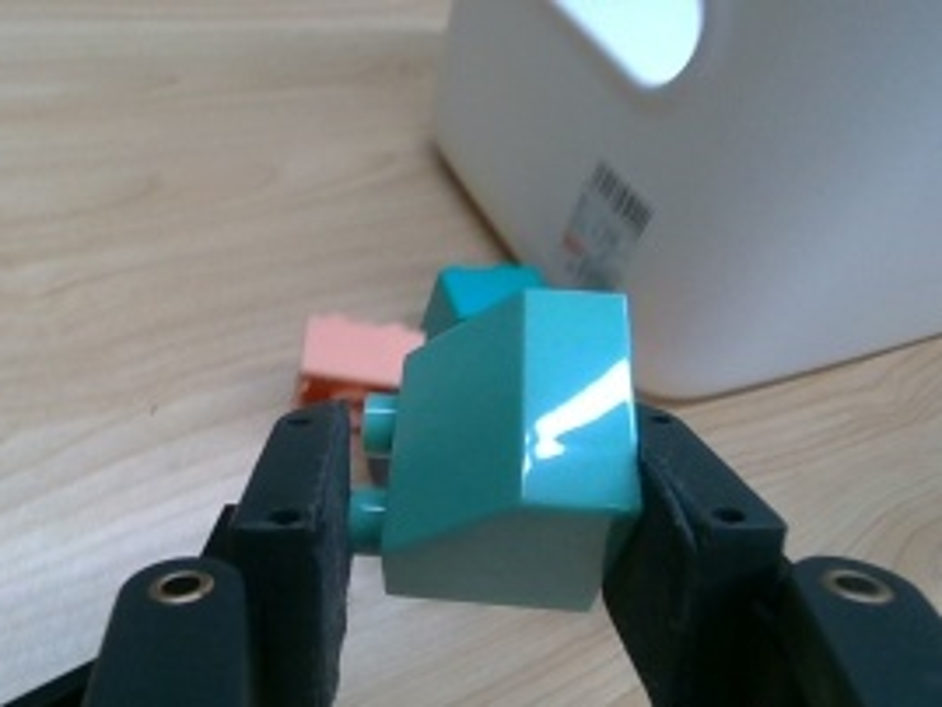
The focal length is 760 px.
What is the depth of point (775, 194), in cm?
17.6
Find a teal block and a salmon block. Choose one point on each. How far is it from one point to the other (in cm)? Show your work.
Teal block: at (509, 449), depth ≈ 8.7 cm
Salmon block: at (355, 355), depth ≈ 19.1 cm
Difference across the image ≈ 3.1 cm
Depth difference = 19.1 - 8.7 = 10.4 cm
Total distance = √(difference across the image² + depth difference²) = √(3.1² + 10.4²) = 10.9 cm
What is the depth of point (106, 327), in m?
0.22
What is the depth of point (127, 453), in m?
0.20
